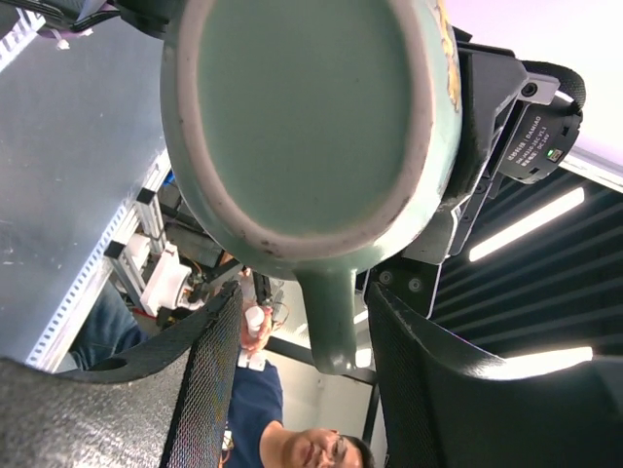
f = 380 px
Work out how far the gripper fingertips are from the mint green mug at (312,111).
The mint green mug at (312,111) is 9.3cm away.
